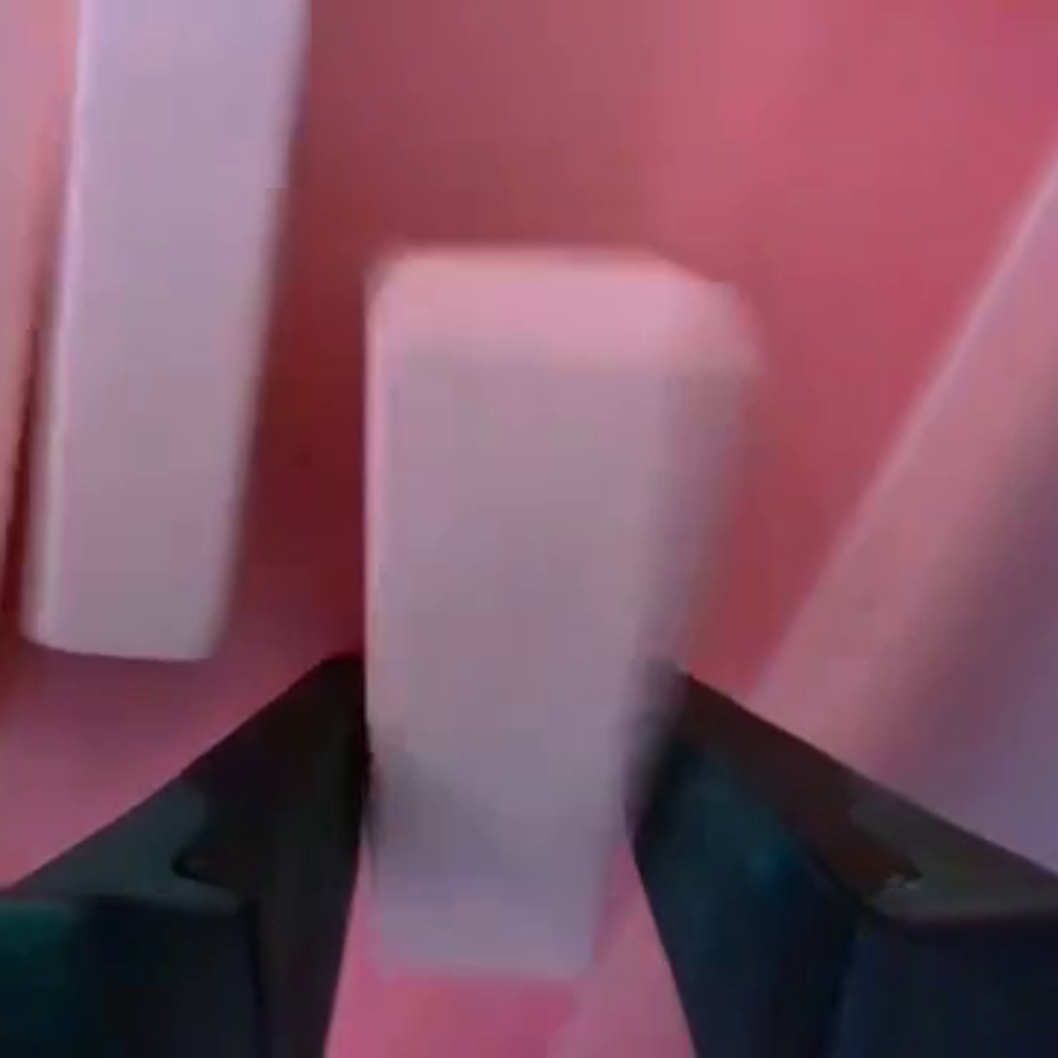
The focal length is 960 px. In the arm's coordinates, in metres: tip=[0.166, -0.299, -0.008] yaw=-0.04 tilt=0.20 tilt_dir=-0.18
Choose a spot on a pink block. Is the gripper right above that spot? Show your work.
Pink block: pixel (539, 589)
Going straight down, the gripper lands at: (499, 703)
Gap right in the picture ≈ -0.002 m
Gap up in the picture ≈ 0.023 m
Picture right, in the arm's axes = (cos(yaw), sin(yaw)) = (cos(-0.04), sin(-0.04)) = (0.999, -0.040)
Picture up, in the arm's axes = (-sin(yaw), cos(yaw)) = (0.040, 0.999)
Move = gap right × picture right + gap up × picture up = -0.002 × (0.999, -0.040) + 0.023 × (0.040, 0.999) = (-0.001, 0.023) m
Target = tip + move = (0.166, -0.299) + (-0.001, 0.023) = (0.165, -0.276) m
Distance to move = √((-0.001)² + 0.023²) = 0.023 m
Lined up (within 0.02 m)? 0.023 ≥ 0.02, so no
